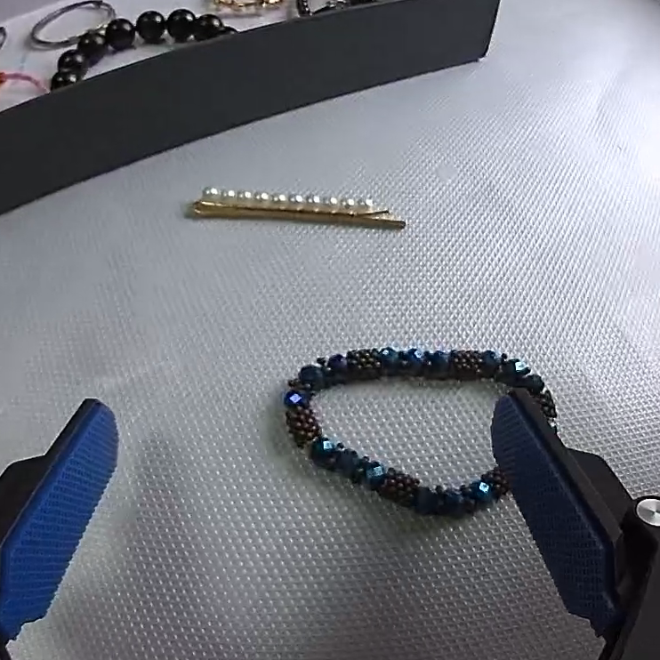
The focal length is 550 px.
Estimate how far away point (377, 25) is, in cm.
19.7
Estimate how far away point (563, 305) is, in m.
0.160
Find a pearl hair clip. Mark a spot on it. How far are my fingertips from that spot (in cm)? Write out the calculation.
Where the fingertips would meet: pixel (303, 401), depth ≈ 13.1 cm
Pearl hair clip: pixel (218, 203), depth ≈ 17.9 cm
Forward = object depth − fingertip depth = 17.9 − 13.1 = 4.8 cm
Right of the fingertips ≈ -2.8 cm
Down from the fingertips ≈ -5.3 cm
Total distance = √(forward² + right² + down²) = √(4.8² + (-2.8)² + (-5.3)²) = 7.7 cm
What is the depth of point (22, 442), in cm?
13.0
